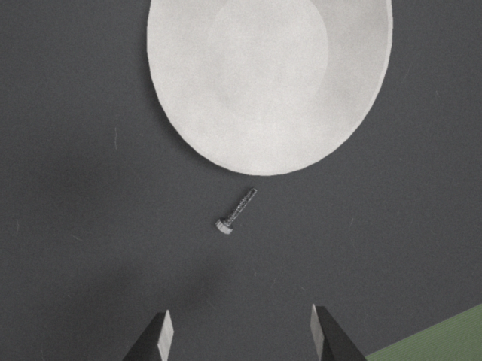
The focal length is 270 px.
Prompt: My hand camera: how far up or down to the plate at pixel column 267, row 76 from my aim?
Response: Up: 104 mm

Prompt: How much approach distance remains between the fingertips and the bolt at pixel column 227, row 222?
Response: 85 mm

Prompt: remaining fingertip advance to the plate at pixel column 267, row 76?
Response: 98 mm

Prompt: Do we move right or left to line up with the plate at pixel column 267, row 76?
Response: Right

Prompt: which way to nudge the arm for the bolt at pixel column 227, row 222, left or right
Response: Left

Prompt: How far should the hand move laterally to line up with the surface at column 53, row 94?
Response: Left: 109 mm

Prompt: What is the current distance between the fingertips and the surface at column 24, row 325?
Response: 203 mm

